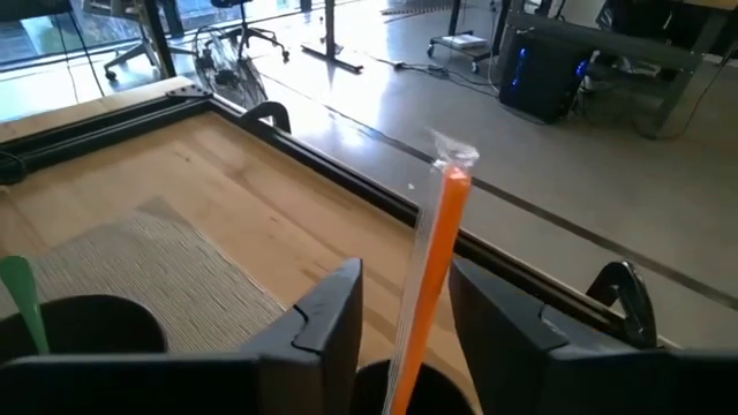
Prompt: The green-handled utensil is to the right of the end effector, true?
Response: No.

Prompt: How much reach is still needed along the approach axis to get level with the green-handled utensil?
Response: 5 inches.

